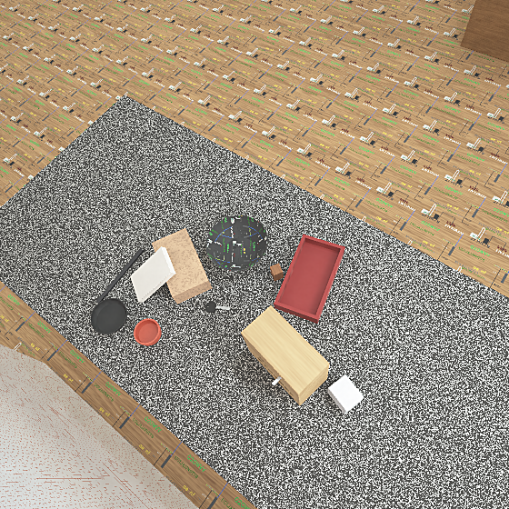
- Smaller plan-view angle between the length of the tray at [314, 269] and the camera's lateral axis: 67°
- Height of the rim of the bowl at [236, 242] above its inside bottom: 4cm
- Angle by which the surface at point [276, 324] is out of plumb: 90°
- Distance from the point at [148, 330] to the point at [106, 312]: 10cm
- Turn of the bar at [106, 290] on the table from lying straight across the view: 56°
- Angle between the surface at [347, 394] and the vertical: 90°
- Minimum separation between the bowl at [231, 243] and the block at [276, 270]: 2cm
